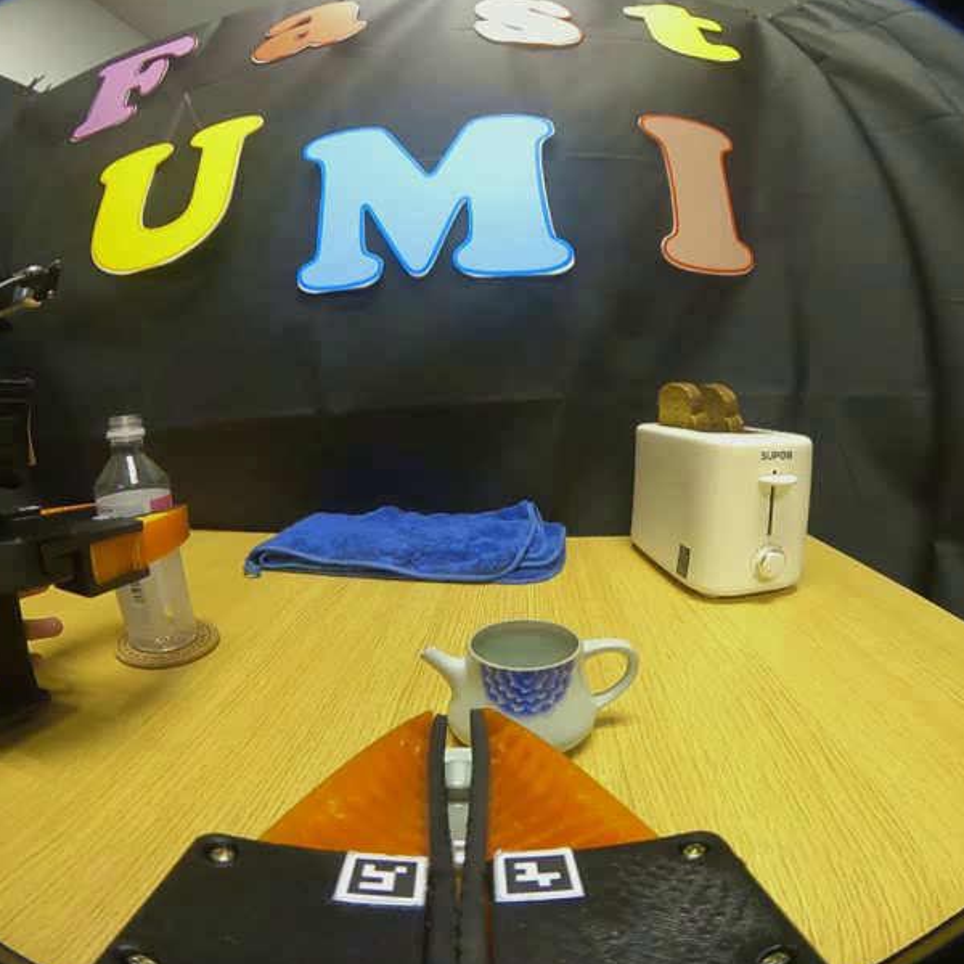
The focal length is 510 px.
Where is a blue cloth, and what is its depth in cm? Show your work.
Position in the image: (389, 543)
Endpoints: (264, 542), (563, 542)
Size in the image = 563 - 264 = 299 px
Real size ≈ 33.9 cm
Distance = focal length × real size / size in the image = 510 × 33.9 / 299 = 57.8 cm
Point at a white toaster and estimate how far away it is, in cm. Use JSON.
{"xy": [725, 484], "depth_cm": 38.5}
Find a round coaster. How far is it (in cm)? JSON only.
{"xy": [203, 645], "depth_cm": 34.6}
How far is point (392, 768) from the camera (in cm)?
10.4
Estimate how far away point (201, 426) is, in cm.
65.1
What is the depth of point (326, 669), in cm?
32.8
